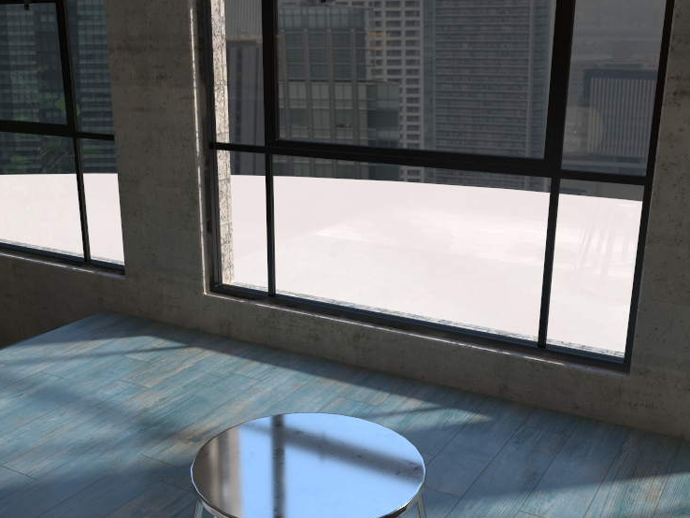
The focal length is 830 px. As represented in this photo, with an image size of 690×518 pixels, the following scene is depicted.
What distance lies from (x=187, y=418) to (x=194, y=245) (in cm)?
97

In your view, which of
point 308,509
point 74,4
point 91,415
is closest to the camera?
point 308,509

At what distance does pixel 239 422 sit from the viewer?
2784mm

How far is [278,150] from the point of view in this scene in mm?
3303

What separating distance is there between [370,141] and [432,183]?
286mm

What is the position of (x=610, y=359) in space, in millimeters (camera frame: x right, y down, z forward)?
(895, 341, 2834)

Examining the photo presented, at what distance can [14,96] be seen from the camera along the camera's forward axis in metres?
4.00

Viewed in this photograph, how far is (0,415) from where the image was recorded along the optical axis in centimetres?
281

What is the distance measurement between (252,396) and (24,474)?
85 centimetres

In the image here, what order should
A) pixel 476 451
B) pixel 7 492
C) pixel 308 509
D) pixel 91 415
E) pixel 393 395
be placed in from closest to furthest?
pixel 308 509 < pixel 7 492 < pixel 476 451 < pixel 91 415 < pixel 393 395

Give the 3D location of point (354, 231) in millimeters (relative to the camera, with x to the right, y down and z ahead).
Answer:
(37, -106, 3227)

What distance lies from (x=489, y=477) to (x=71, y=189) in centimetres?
250

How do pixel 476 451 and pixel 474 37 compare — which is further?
pixel 474 37

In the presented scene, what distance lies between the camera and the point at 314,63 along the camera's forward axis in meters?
3.14

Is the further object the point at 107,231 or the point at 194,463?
the point at 107,231

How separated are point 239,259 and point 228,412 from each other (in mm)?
870

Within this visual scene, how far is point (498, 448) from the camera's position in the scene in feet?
8.63

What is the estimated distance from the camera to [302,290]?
342cm

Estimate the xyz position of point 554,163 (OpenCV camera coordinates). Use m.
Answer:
(0.69, -0.31, 2.78)

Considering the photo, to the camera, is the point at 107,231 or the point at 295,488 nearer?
the point at 295,488

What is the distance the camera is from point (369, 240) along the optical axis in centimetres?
320

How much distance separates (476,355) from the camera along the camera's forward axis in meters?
3.01

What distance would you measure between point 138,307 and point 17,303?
0.87 metres
